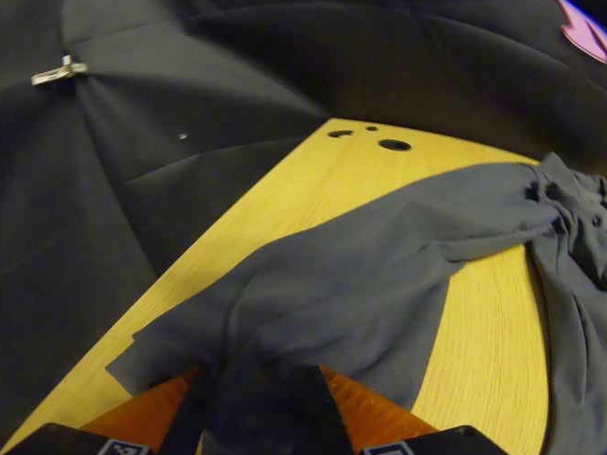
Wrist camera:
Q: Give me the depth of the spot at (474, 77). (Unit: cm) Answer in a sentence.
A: The spot at (474, 77) appears at a camera distance of 37.6 cm.
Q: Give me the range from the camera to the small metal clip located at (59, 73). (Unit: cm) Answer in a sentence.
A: The small metal clip located at (59, 73) is at a depth of 29.1 cm.
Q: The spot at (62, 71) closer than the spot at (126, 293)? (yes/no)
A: yes
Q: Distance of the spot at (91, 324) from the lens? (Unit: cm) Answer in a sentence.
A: Measured from the camera, the spot at (91, 324) is 44.7 cm away.
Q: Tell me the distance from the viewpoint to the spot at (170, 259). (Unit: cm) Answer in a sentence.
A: The spot at (170, 259) is at a depth of 58.3 cm.
